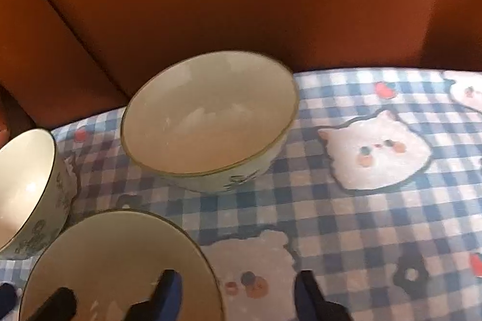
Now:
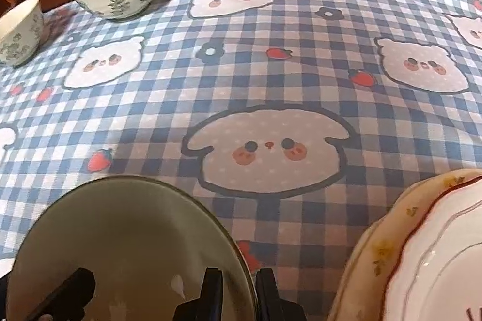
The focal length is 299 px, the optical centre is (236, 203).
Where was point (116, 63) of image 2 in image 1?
[262, 293]
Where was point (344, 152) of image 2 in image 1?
out of view
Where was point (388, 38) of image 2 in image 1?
out of view
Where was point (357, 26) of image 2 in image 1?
out of view
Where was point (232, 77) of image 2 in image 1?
[448, 317]
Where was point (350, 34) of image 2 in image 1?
out of view
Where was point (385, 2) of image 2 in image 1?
out of view
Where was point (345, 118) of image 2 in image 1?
out of view
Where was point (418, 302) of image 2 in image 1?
out of view
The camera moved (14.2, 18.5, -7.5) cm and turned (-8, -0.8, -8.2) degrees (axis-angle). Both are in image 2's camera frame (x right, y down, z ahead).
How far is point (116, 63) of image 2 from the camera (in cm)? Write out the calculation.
In image 1: (262, 293)
Lens distortion: too large to triangulate
Depth ≈ 27.6 cm
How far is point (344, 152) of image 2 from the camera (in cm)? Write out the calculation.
In image 1: out of view, so can't triangulate
Depth ≈ 20.0 cm
